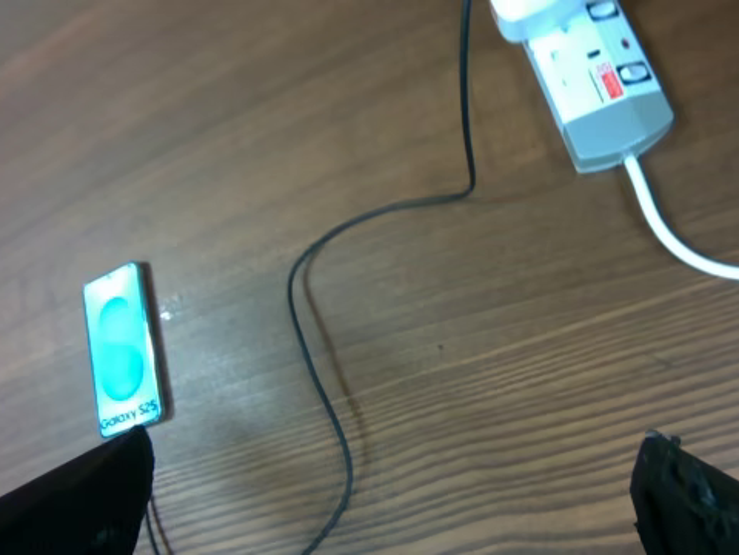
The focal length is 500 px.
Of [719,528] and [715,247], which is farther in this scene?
[715,247]

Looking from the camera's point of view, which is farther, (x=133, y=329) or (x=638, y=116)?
(x=133, y=329)

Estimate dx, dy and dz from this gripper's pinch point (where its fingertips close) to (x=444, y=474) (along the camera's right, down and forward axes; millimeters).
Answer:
(46, 97, 237)

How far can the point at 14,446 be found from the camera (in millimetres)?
481

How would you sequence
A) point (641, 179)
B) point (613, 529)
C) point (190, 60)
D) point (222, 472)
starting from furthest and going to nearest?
point (190, 60), point (222, 472), point (641, 179), point (613, 529)

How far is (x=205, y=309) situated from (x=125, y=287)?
87 millimetres

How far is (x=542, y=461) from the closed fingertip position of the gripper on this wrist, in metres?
0.255

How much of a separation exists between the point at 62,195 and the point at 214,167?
7.50 inches

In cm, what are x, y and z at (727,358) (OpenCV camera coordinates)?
(21.3, 4.8, 28.5)

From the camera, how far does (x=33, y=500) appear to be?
0.223ft

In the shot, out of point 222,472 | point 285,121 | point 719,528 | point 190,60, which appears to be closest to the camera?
point 719,528

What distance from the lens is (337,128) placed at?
420 millimetres

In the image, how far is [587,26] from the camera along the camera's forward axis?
0.330m

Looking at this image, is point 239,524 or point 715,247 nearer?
point 715,247

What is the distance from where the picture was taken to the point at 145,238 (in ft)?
1.555

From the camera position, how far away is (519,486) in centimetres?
31.3

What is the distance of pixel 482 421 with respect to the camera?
330 millimetres

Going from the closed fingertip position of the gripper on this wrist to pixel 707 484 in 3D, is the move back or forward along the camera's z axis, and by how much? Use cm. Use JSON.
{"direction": "back", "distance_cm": 2.3}

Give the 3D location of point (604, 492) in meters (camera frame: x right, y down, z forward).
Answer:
(0.143, 0.131, 0.295)

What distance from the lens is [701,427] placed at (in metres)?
0.283

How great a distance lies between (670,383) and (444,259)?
165mm

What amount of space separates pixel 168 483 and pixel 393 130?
337 millimetres

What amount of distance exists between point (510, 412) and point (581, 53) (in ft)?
0.807

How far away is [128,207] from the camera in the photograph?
49.0 centimetres

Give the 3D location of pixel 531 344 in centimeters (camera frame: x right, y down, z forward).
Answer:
(10.9, 4.5, 32.8)

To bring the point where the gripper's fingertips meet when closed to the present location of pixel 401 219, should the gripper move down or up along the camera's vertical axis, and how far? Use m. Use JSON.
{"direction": "up", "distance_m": 0.079}

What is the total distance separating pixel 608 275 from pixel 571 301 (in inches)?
1.14
